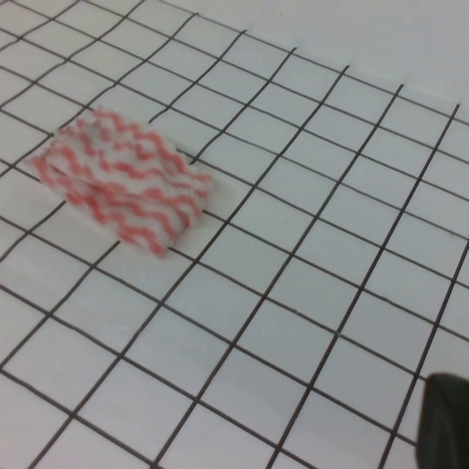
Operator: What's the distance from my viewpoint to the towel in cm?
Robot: Around 38.3 centimetres.
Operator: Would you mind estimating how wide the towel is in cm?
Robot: Around 11.0 centimetres.
